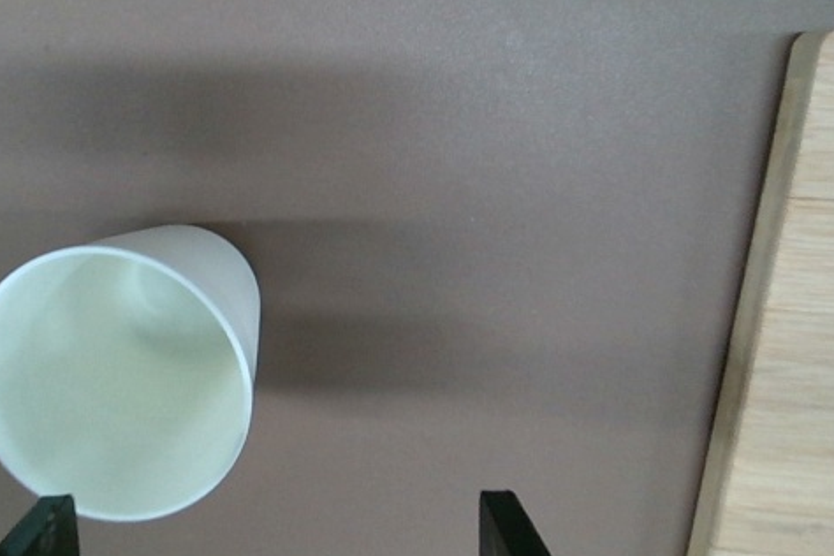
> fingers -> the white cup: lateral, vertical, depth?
Left: 5.5 centimeters / up: 0.6 centimeters / forward: 5.9 centimeters
